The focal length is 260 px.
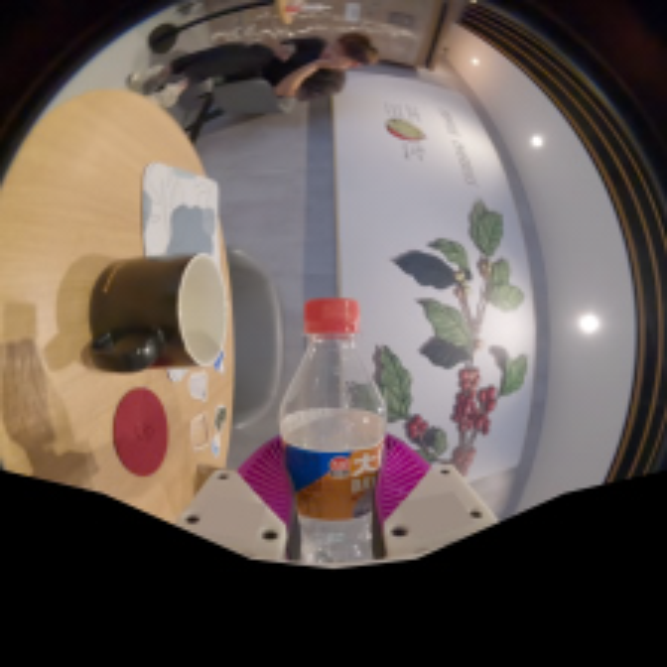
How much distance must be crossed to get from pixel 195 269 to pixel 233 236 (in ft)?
3.917

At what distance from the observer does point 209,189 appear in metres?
0.340

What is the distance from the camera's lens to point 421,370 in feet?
3.938

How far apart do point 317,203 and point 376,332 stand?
71.0 centimetres

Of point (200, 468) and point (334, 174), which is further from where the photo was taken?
point (334, 174)

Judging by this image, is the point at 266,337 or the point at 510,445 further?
the point at 510,445

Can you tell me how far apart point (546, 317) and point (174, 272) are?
6.069 ft

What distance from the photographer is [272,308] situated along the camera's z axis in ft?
3.260

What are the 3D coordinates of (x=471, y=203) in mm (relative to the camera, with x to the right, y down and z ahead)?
(810, -754, 1233)

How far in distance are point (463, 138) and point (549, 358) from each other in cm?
161.5

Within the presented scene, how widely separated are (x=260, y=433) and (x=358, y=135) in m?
1.748

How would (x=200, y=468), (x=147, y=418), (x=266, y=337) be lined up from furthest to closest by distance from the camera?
(x=266, y=337) > (x=200, y=468) > (x=147, y=418)

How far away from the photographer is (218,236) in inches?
16.10

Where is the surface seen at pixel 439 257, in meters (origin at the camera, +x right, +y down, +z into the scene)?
(0.536, -0.381, 1.212)

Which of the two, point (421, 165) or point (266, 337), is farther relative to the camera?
point (421, 165)

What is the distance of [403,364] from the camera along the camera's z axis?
1.196 m

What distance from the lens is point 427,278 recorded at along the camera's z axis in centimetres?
120.7

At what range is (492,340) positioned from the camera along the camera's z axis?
1.223 m

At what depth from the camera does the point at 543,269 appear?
4.132 ft

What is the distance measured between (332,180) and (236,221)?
546 millimetres

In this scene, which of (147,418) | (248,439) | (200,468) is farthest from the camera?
(248,439)

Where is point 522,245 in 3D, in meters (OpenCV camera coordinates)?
(1.193, -0.549, 1.250)

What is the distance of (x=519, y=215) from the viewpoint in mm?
1257
